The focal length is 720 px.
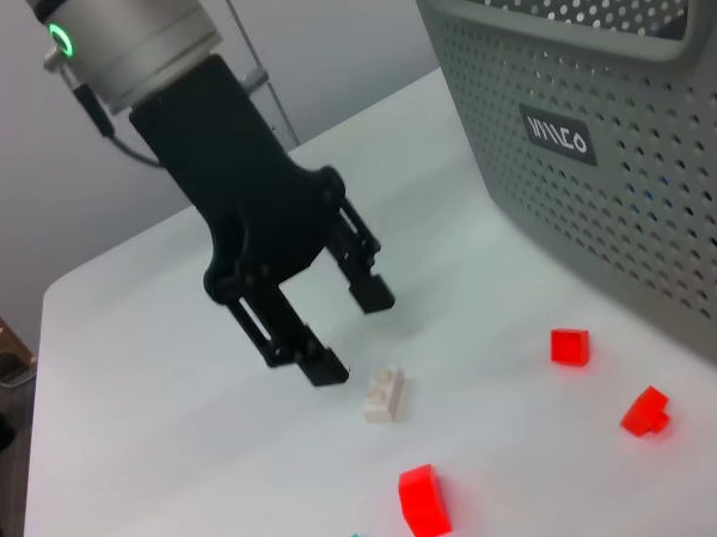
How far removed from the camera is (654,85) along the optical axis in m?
0.246

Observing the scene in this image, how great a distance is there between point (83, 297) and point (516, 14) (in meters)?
0.488

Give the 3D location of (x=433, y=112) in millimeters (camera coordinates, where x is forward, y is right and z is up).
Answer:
(667, 69, 143)

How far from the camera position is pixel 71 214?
0.785m

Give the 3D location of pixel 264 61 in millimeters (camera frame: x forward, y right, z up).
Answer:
(752, -97, 215)

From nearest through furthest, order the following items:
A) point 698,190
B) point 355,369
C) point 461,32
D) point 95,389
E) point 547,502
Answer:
point 698,190, point 547,502, point 461,32, point 355,369, point 95,389

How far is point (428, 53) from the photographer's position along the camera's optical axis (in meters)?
0.793

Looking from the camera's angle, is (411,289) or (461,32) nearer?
(461,32)

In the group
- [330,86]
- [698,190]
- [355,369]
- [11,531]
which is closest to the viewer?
[698,190]

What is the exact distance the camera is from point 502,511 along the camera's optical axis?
1.015 ft

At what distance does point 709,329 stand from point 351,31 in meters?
0.553

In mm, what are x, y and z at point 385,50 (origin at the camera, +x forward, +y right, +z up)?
(780, 29, 234)

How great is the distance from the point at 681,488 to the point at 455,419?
0.355 ft

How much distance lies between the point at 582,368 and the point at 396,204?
0.238 metres

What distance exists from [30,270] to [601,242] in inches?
26.12

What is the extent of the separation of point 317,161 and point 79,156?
0.262 metres

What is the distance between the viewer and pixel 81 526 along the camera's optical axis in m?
0.409

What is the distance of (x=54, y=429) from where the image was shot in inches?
19.71

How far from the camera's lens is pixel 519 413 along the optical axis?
1.141 feet

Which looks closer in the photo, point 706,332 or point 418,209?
point 706,332

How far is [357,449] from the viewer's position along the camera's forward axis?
0.370 meters

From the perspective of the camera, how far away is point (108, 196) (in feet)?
2.574
